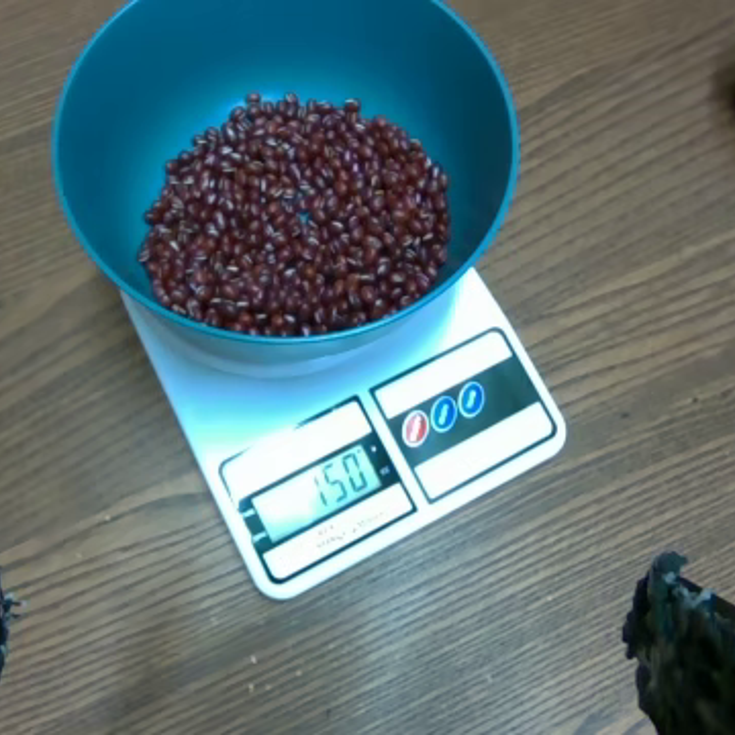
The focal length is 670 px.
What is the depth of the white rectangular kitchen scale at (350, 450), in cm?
30.4
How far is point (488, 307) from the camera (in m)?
0.308
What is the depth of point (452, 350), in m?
0.302
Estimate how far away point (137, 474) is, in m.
0.302
